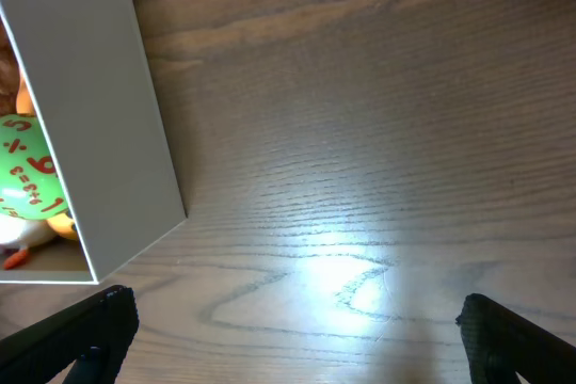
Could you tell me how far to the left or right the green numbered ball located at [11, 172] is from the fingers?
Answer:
left 0.165 m
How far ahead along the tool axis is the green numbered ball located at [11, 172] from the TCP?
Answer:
about 0.112 m
